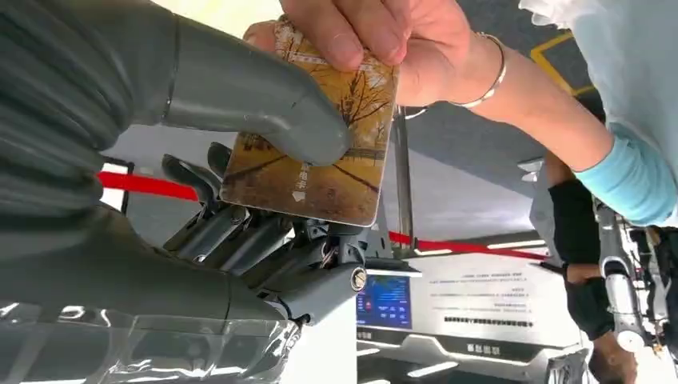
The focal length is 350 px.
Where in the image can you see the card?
(336, 192)

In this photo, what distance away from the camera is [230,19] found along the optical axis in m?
0.465
